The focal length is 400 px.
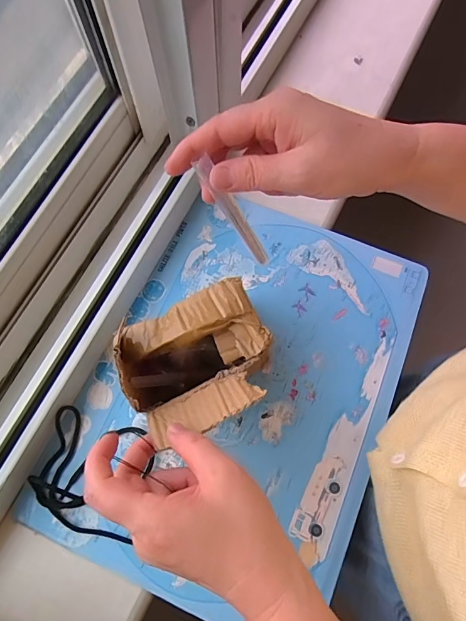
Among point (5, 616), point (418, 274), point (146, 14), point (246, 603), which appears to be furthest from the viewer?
point (418, 274)

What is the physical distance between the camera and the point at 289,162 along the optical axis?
0.789 feet

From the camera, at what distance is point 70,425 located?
39.4 centimetres

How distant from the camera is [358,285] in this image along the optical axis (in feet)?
1.423

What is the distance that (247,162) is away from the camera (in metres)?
0.251

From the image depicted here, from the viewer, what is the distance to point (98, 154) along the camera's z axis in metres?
0.434

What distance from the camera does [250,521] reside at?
224 mm

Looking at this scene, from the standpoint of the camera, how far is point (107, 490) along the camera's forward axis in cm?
22.7

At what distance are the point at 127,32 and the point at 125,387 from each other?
275 millimetres

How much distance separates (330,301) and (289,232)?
9.0 centimetres

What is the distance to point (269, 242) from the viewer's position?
44.7 centimetres

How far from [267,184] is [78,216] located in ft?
0.940

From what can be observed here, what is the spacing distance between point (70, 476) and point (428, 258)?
59.6cm

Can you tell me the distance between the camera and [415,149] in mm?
240

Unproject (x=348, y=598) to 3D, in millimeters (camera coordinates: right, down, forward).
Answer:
(120, 299, 416)

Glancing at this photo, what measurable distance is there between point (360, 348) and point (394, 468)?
4.92 inches

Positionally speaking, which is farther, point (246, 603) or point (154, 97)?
point (154, 97)

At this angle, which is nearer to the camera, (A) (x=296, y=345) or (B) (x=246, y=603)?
(B) (x=246, y=603)

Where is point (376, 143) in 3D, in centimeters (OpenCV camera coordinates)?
(8.5, -9.8, 23.6)

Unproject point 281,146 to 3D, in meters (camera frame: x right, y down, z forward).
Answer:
(0.030, -0.101, 0.247)

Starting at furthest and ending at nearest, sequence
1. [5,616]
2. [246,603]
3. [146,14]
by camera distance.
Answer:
[5,616]
[146,14]
[246,603]

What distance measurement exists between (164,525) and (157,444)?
2.73 inches

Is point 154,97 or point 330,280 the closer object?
point 154,97
